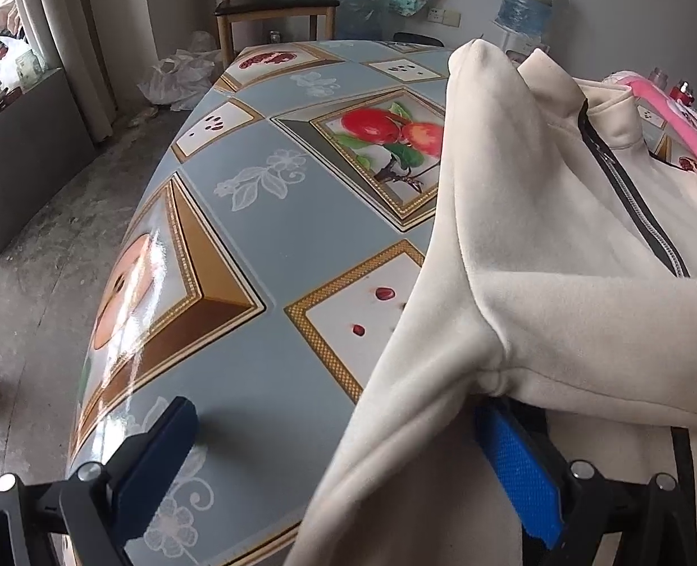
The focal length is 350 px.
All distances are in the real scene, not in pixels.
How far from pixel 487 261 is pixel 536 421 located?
0.063 meters

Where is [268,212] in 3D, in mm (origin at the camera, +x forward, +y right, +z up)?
(170, -40, 36)

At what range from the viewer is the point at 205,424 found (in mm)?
109

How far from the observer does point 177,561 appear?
0.257 feet

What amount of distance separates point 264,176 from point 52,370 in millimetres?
766

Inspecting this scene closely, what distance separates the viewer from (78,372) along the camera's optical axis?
0.561 m

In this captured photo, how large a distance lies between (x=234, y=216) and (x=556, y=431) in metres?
0.175

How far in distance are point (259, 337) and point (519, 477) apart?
4.10 inches

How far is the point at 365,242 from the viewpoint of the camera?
0.163m

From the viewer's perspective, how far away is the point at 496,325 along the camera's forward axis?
105 millimetres

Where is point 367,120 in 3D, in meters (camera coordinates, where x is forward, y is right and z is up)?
(0.232, 0.014, 0.119)

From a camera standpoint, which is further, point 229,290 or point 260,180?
point 260,180

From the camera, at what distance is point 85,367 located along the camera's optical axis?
0.473ft

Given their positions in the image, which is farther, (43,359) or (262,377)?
(43,359)

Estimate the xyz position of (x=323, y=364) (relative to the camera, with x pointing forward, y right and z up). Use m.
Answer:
(0.127, -0.009, -0.031)

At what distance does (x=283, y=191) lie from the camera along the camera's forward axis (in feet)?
0.589

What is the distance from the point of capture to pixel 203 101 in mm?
285

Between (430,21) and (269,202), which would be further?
(430,21)

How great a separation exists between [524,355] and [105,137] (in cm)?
150.7

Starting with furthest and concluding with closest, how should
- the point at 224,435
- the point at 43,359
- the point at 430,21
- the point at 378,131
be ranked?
the point at 430,21 > the point at 43,359 > the point at 378,131 > the point at 224,435

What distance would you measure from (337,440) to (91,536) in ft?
0.283

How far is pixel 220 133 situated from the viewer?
222mm

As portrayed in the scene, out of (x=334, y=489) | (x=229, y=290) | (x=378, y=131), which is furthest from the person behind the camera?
(x=378, y=131)
